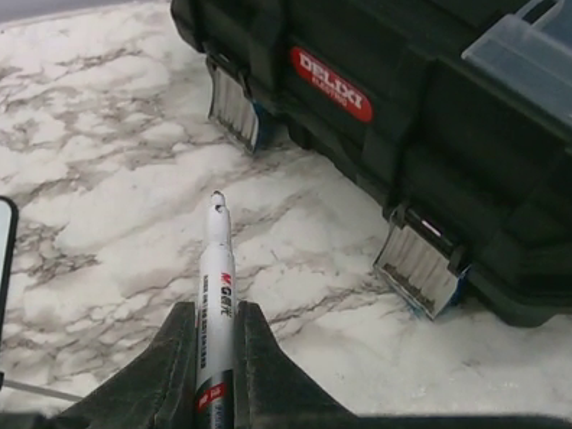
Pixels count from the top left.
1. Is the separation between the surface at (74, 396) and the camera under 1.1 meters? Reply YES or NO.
YES
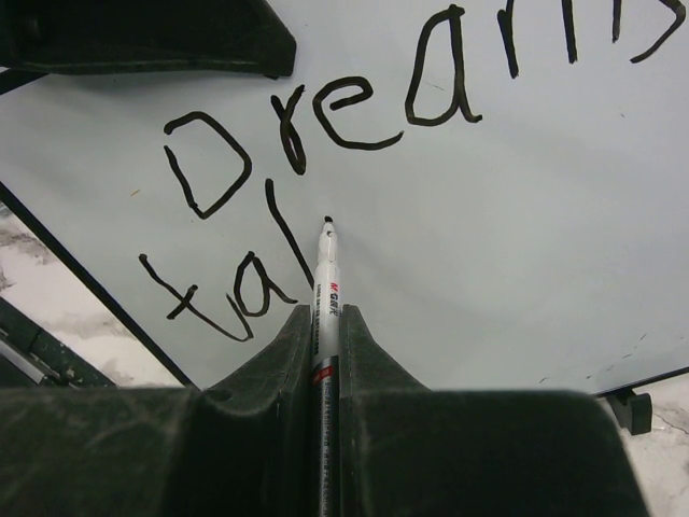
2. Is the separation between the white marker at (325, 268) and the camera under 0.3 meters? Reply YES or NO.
YES
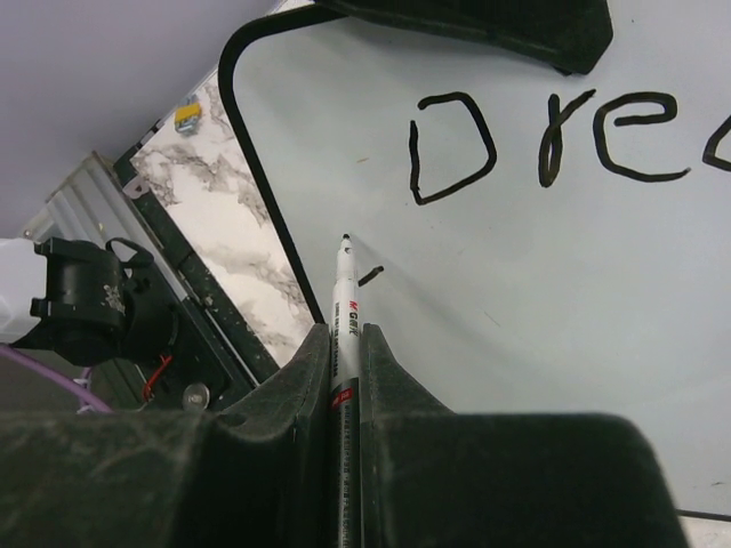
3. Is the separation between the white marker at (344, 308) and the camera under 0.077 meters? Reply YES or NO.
NO
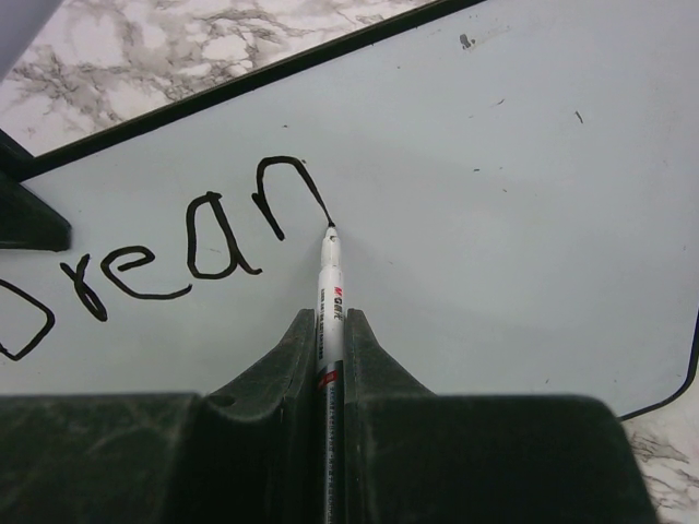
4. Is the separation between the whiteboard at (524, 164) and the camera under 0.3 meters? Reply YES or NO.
YES
